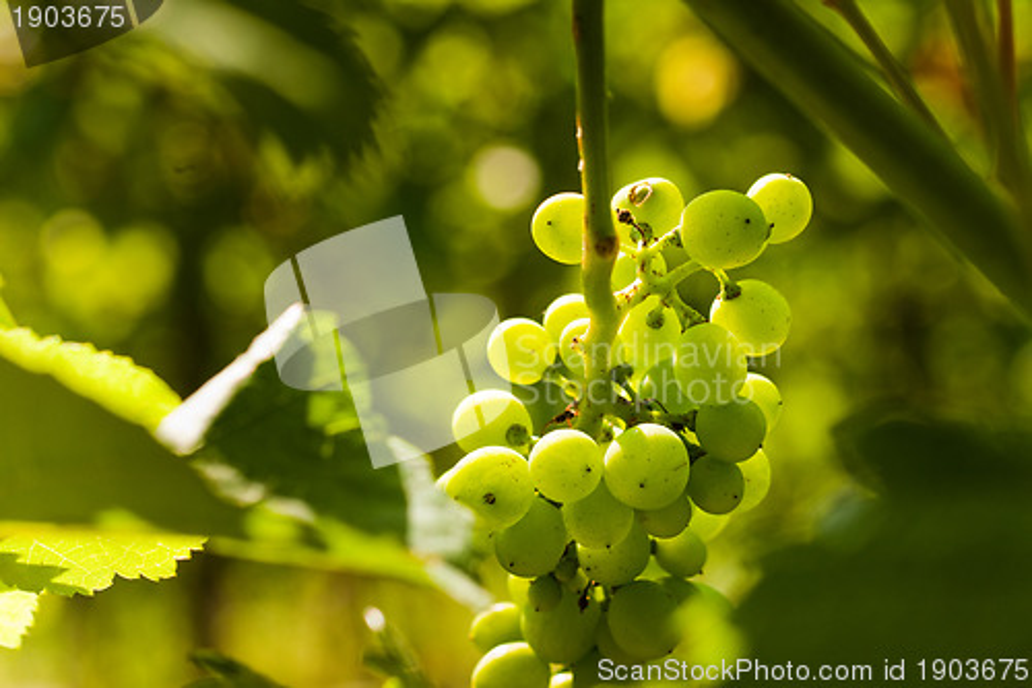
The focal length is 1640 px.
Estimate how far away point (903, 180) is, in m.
0.28
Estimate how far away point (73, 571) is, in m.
0.31
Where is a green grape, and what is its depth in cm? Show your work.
Pixel: (492, 484)
Opposite edges: (448, 472), (533, 498)
Size in the image = √((533 − 448)² + (498 − 472)²) = 89 px
Real size ≈ 1.8 cm
Distance from the camera = focal length × real size ÷ size in the image = 1640 × 1.8 ÷ 89 = 33.2 cm
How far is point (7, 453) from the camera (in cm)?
26.9
